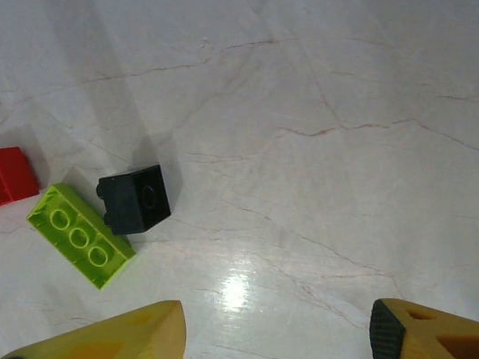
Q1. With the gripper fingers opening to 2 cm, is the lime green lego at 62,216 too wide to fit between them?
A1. yes

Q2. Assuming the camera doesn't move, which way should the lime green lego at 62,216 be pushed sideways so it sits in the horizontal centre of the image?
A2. right

